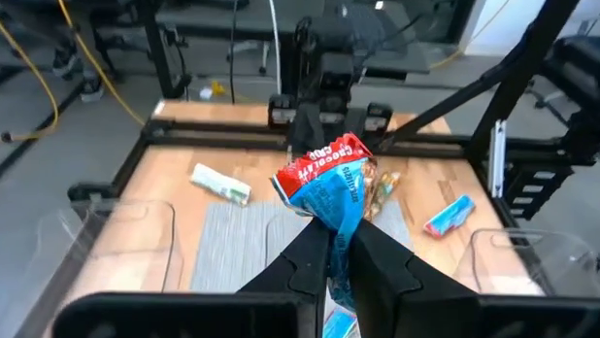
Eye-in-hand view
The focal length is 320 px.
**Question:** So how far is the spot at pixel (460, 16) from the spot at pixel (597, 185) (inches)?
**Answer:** Approx. 82.8 inches

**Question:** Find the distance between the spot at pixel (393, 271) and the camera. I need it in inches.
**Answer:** Approx. 2.5 inches

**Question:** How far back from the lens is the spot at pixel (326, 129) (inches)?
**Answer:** Approx. 19.1 inches

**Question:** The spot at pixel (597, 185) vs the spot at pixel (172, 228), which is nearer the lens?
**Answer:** The spot at pixel (172, 228)

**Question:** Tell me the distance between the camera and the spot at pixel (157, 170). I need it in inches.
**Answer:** Approx. 25.1 inches

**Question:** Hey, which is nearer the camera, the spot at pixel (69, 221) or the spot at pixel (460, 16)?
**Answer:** The spot at pixel (69, 221)

